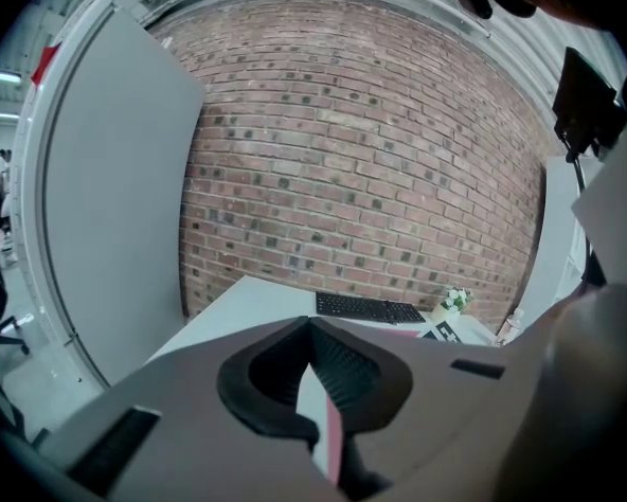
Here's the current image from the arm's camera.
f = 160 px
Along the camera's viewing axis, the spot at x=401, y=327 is 20.3 inches out.
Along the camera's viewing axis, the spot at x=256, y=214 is 23.3 inches out.
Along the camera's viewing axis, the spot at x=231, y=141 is 20.3 inches out.
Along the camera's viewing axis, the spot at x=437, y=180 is 21.2 inches out.
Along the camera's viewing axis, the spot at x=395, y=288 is 26.0 inches out.
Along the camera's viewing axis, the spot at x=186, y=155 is 18.1 inches out.
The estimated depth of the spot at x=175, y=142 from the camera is 14.9 inches.
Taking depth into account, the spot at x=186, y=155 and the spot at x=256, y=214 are 14.9 inches apart.
